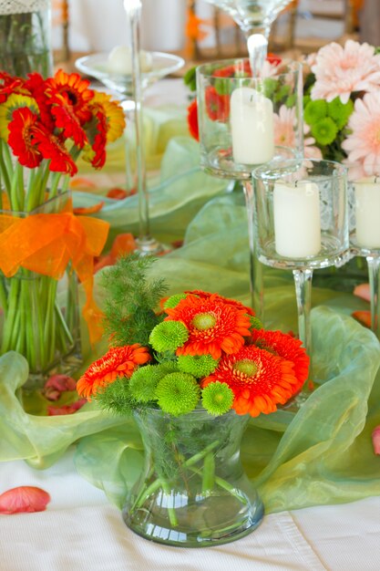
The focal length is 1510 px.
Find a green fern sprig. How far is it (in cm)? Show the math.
Pixel: (131, 300)
Endpoints: (128, 344), (134, 254)
Size in pixels = √((134 - 128)² + (344 - 254)²) = 90 px
True size ≈ 9.2 cm
Depth = focal length · true size / size in pixels = 1510 · 9.2 / 90 = 154.4 cm
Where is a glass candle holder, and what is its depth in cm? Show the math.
Pixel: (302, 227)
Endpoints: (300, 165), (300, 402)
Size in pixels = 402 - 165 = 237 px
True size ≈ 25.2 cm
Depth = focal length · true size / size in pixels = 1510 · 25.2 / 237 = 160.6 cm
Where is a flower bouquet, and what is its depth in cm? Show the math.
Pixel: (189, 402)
Endpoints: (150, 260), (210, 542)
Size in pixels = √((210 - 150)² + (542 - 260)²) = 288 px
True size ≈ 27.4 cm
Depth = focal length · true size / size in pixels = 1510 · 27.4 / 288 = 143.7 cm
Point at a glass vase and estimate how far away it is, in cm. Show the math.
Pixel: (192, 482)
Endpoints: (185, 416), (200, 545)
Size in pixels = √((200 - 185)² + (545 - 416)²) = 130 px
True size ≈ 12.5 cm
Depth = focal length · true size / size in pixels = 1510 · 12.5 / 130 = 145.2 cm
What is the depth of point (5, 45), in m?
1.953
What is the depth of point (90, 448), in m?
1.594
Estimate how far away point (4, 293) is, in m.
1.757
